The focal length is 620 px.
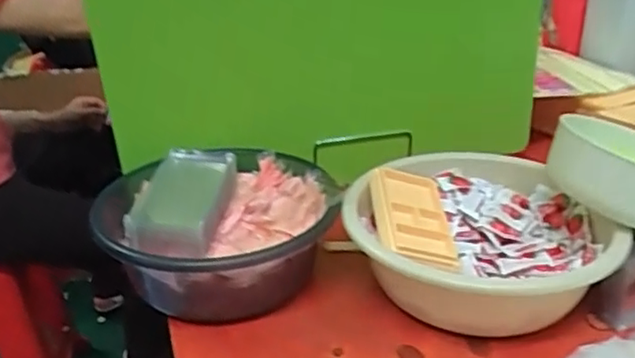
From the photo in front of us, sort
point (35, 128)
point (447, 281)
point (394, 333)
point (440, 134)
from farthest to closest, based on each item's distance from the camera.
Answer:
1. point (35, 128)
2. point (440, 134)
3. point (394, 333)
4. point (447, 281)

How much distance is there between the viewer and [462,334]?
0.619 metres

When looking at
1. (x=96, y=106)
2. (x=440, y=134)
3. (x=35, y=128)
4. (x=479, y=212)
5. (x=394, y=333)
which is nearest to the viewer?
(x=394, y=333)

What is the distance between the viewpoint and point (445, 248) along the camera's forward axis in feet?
2.082

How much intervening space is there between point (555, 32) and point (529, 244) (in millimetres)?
617

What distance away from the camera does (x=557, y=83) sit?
38.06 inches

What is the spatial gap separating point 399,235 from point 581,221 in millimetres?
207

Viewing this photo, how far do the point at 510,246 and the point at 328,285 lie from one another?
20.8 cm

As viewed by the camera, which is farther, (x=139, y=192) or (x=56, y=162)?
(x=56, y=162)

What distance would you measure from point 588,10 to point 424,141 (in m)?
0.506

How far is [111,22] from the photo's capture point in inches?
25.99

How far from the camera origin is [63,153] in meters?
1.592

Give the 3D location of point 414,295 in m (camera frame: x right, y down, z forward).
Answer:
(0.093, 0.112, 0.603)

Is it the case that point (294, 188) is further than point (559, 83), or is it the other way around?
point (559, 83)

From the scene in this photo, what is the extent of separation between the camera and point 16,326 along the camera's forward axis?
1184 mm

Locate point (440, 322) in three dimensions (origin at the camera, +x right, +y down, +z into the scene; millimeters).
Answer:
(122, 143, 619)

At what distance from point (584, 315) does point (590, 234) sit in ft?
0.288

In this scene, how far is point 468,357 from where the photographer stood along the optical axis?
1.938 feet

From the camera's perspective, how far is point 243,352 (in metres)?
0.613

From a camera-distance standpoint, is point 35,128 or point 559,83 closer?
point 559,83

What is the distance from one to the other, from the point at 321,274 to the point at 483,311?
0.744 ft

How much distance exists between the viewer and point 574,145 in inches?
25.65

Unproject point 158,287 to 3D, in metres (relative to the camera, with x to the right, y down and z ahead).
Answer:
(-0.165, 0.112, 0.646)
